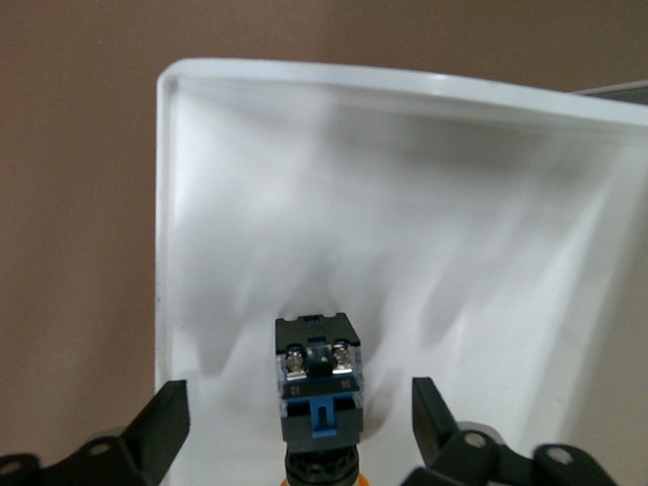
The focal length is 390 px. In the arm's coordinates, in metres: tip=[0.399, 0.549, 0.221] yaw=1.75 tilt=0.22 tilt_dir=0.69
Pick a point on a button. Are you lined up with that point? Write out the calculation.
Button: pixel (318, 391)
Going straight down, the gripper lands at: (300, 387)
Gap right in the image: about 0.006 m
Gap up in the image: about 0.015 m
Image right, in the arm's axes = (cos(yaw), sin(yaw)) = (cos(1.75), sin(1.75)) = (-0.178, 0.984)
Image up, in the arm's axes = (-sin(yaw), cos(yaw)) = (-0.984, -0.178)
Move = gap right * image right + gap up * image up = 0.006 * (-0.178, 0.984) + 0.015 * (-0.984, -0.178) = (-0.016, 0.003) m
Target = tip + move = (0.399, 0.549) + (-0.016, 0.003) = (0.383, 0.552) m
Distance to move = sqrt((-0.016)^2 + 0.003^2) = 0.016 m
Lined up (within 0.02 m)? 0.016 < 0.02, so yes
